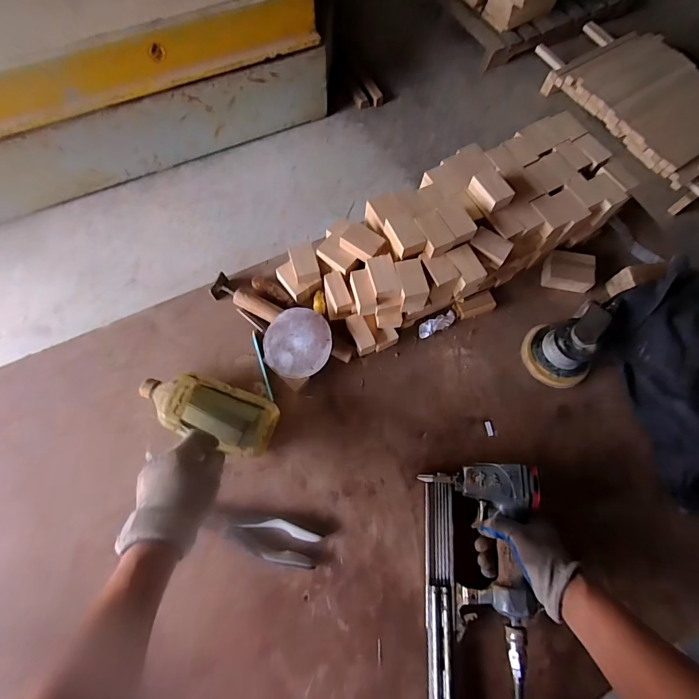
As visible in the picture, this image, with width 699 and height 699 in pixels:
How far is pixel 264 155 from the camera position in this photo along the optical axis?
1.681m

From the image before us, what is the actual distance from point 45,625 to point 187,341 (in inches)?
16.88

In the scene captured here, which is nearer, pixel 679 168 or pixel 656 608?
pixel 656 608

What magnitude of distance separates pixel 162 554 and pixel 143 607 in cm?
4.6

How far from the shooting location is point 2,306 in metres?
1.452

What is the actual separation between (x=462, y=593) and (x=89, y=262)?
1.696m

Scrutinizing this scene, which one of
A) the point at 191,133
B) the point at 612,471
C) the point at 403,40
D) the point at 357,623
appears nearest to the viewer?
the point at 357,623

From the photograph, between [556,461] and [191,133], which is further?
[191,133]

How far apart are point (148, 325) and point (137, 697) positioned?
526 mm

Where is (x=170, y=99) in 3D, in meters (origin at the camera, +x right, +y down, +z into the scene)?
(-0.671, -0.937, 1.448)

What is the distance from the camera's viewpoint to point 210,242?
5.337 feet

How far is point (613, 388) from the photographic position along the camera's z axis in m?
0.647

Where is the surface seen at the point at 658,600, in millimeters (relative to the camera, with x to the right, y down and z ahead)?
(447, 362, 559)

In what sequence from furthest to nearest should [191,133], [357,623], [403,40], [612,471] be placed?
[403,40]
[191,133]
[612,471]
[357,623]

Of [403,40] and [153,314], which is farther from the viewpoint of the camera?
[403,40]

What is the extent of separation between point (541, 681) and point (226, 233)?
165.6 centimetres

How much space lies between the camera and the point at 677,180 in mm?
1600

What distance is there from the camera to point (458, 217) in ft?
1.995

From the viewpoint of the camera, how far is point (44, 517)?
564 mm

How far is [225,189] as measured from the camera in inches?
65.56

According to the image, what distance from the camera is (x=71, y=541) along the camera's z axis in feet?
1.816

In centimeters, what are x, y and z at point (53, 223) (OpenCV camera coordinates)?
(-119.5, -50.8, 156.2)

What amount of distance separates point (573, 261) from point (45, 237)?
185.1 centimetres
